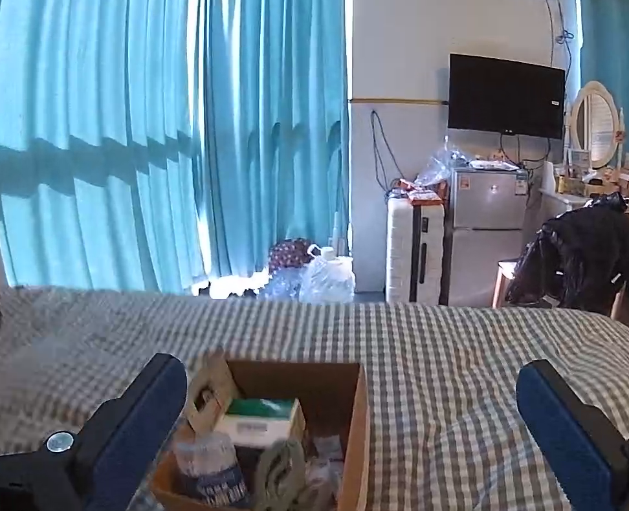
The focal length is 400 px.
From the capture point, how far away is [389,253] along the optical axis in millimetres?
1992

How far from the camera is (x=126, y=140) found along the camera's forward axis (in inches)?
58.03

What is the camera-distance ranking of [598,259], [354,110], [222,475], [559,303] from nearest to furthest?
[222,475]
[598,259]
[559,303]
[354,110]

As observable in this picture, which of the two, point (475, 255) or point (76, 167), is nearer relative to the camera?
point (76, 167)

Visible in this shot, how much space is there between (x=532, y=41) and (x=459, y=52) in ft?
1.52

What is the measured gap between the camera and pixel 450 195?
1.88 meters

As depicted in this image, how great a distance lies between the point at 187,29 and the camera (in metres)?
1.97

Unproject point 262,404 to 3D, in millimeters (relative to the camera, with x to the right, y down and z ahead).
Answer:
(-62, 170, 433)

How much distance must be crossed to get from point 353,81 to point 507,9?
39.82 inches

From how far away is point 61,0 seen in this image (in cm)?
94.1

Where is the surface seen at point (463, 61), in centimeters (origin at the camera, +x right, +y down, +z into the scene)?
(77.5, -103.7, 184.5)

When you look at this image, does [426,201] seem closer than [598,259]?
No

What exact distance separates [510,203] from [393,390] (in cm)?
158.4

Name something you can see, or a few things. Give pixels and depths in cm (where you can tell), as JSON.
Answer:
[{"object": "carton", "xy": [260, 418], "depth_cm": 41.1}, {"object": "box", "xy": [346, 444]}]

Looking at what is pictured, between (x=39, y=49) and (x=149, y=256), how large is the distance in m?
1.00

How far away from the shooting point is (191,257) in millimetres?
2235

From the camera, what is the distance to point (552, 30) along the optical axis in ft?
5.73

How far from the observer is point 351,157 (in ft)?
7.17
